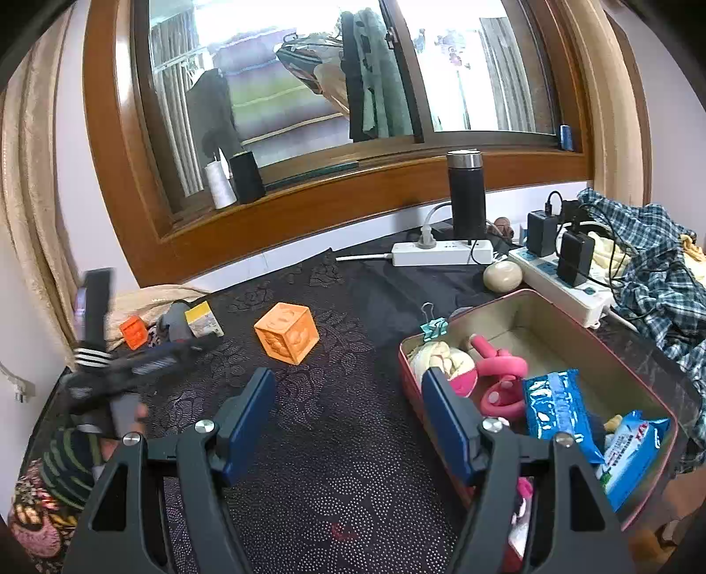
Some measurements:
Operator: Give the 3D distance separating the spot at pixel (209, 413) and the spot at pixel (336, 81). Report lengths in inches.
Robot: It comes to 44.3in.
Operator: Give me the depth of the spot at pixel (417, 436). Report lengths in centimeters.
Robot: Depth: 21.4cm.
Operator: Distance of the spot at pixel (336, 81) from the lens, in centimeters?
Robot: Its depth is about 79.6cm.
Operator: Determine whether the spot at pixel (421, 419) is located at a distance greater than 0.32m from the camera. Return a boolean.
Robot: False
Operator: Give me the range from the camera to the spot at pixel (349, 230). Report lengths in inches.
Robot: It's roughly 24.0in from the lens.
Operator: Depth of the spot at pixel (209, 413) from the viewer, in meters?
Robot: Estimated at 0.280m.
